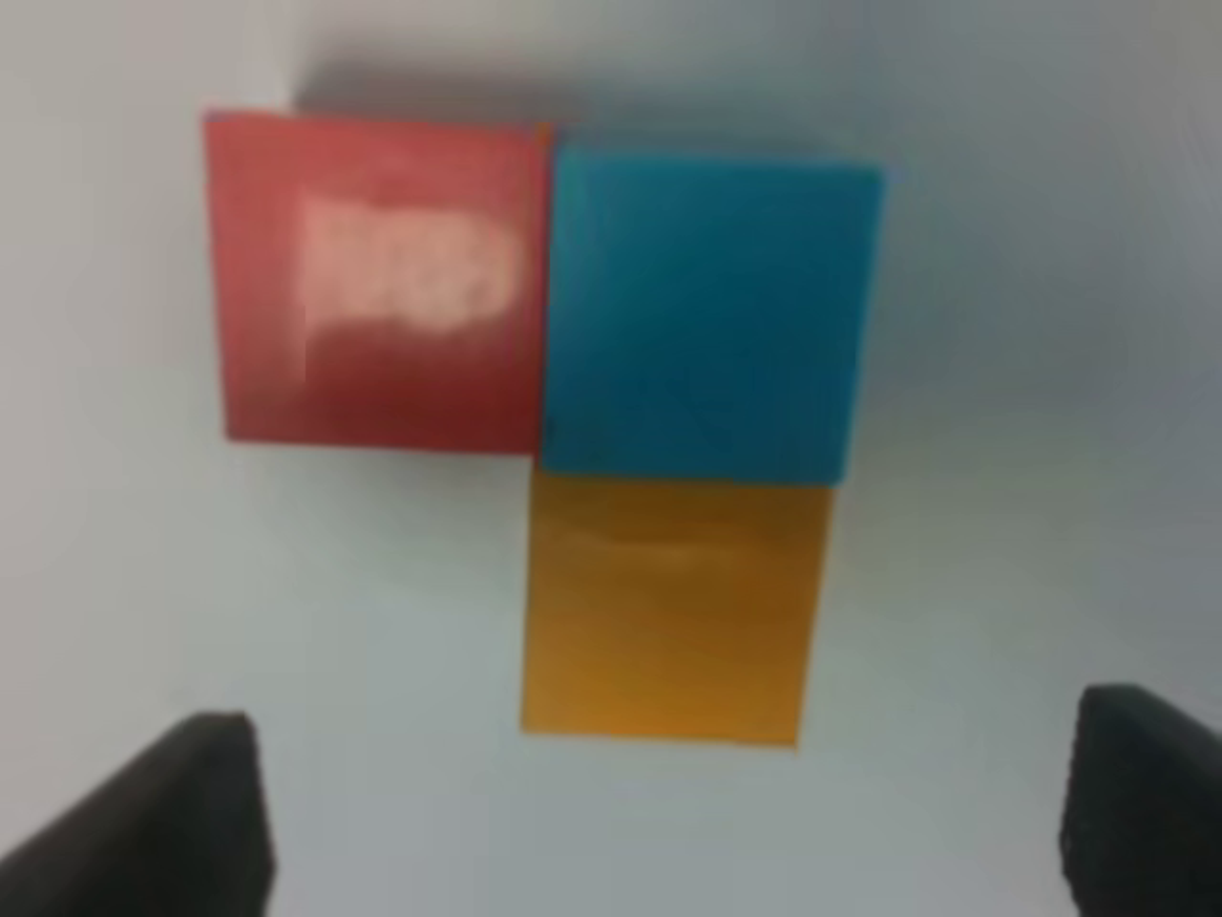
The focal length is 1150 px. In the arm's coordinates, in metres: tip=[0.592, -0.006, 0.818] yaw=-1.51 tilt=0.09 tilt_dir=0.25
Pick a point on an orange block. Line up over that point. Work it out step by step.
Orange block: at (667, 602)
Where the gripper would land: (645, 608)
Gap right in the picture ≈ 0.002 m
Gap up in the picture ≈ 0.001 m
Picture right, in the arm's axes = (cos(yaw), sin(yaw)) = (cos(-1.51), sin(-1.51)) = (0.061, -0.998)
Picture up, in the arm's axes = (-sin(yaw), cos(yaw)) = (0.998, 0.061)
Move = gap right * picture right + gap up * picture up = 0.002 * (0.061, -0.998) + 0.001 * (0.998, 0.061) = (0.001, -0.002) m
New position = tip + move = (0.592, -0.006) + (0.001, -0.002) = (0.593, -0.008) m
Distance to move = sqrt(0.001^2 + (-0.002)^2) = 0.002 m
Lined up already (within 0.02 m)? 0.002 < 0.02, so yes
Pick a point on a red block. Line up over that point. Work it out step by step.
Red block: at (384, 277)
Where the gripper would land: (645, 608)
Gap right in the picture ≈ -0.032 m
Gap up in the picture ≈ 0.045 m
Picture right, in the arm's axes = (cos(yaw), sin(yaw)) = (cos(-1.51), sin(-1.51)) = (0.061, -0.998)
Picture up, in the arm's axes = (-sin(yaw), cos(yaw)) = (0.998, 0.061)
Move = gap right * picture right + gap up * picture up = -0.032 * (0.061, -0.998) + 0.045 * (0.998, 0.061) = (0.043, 0.035) m
New position = tip + move = (0.592, -0.006) + (0.043, 0.035) = (0.635, 0.029) m
Distance to move = sqrt(0.043^2 + 0.035^2) = 0.055 m
Lined up already (within 0.02 m)? 0.055 >= 0.02, so no
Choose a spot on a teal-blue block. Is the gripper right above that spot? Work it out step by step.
Teal-blue block: at (705, 316)
Where the gripper would land: (645, 608)
Gap right in the picture ≈ 0.006 m
Gap up in the picture ≈ 0.041 m
Picture right, in the arm's axes = (cos(yaw), sin(yaw)) = (cos(-1.51), sin(-1.51)) = (0.061, -0.998)
Picture up, in the arm's axes = (-sin(yaw), cos(yaw)) = (0.998, 0.061)
Move = gap right * picture right + gap up * picture up = 0.006 * (0.061, -0.998) + 0.041 * (0.998, 0.061) = (0.041, -0.003) m
New position = tip + move = (0.592, -0.006) + (0.041, -0.003) = (0.633, -0.009) m
Distance to move = sqrt(0.041^2 + (-0.003)^2) = 0.041 m
Lined up (within 0.02 m)? 0.041 >= 0.02, so no
